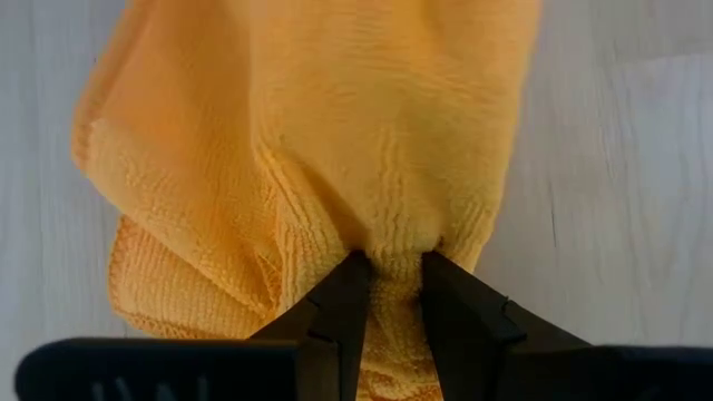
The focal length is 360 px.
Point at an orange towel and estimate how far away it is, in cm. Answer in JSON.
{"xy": [295, 123], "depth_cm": 9.5}
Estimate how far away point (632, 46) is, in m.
0.096
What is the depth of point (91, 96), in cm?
10.4
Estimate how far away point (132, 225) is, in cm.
10.5
